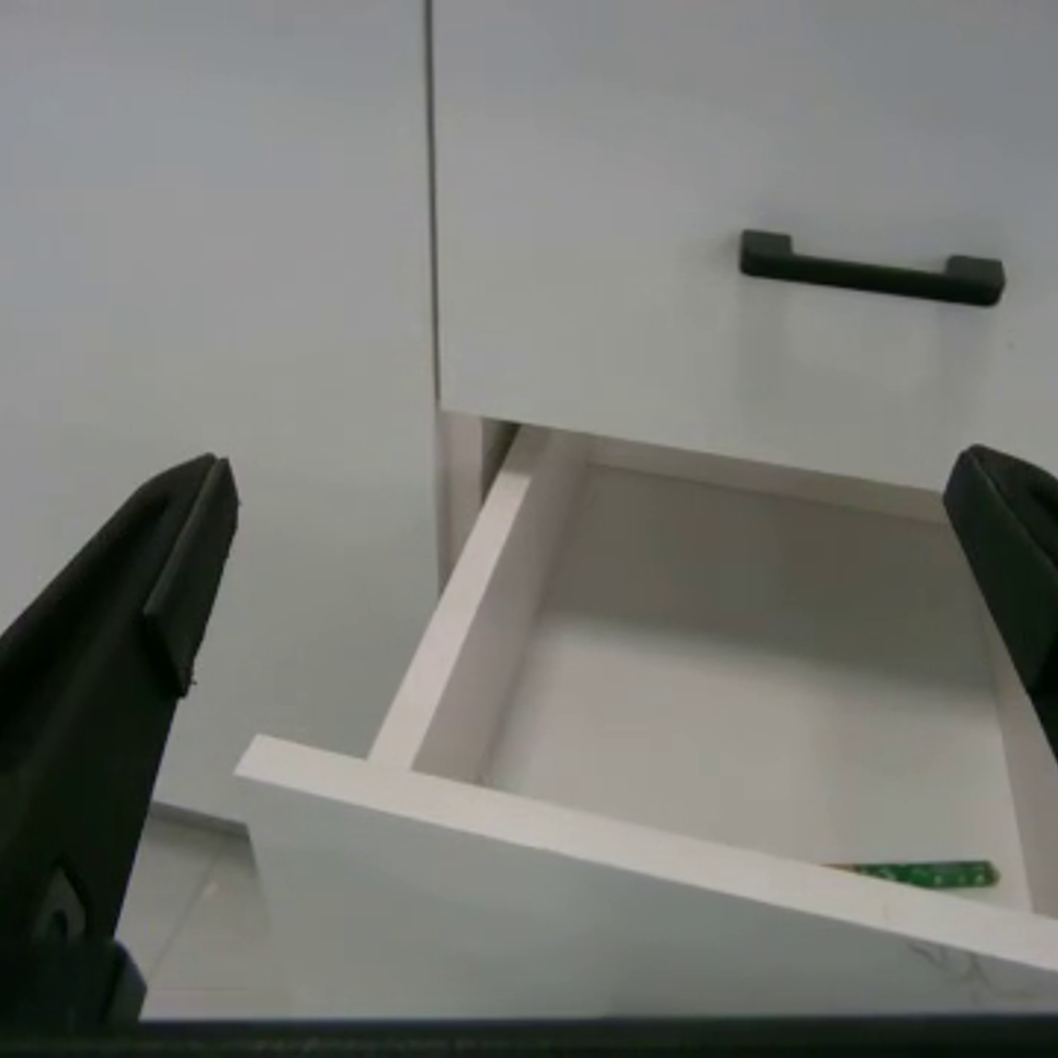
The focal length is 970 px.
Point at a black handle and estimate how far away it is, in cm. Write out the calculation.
Location: (871, 271)
Edge pixels: (739, 251), (1004, 285)
Apparent size = √((1004 - 739)² + (285 - 251)²) = 267 px
True size ≈ 10.2 cm
Distance from the camera = focal length · true size / apparent size = 970 · 10.2 / 267 = 37.1 cm
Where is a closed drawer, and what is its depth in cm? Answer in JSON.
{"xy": [768, 177], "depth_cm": 38.2}
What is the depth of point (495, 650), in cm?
49.7
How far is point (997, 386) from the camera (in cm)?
41.3
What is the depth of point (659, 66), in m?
0.37
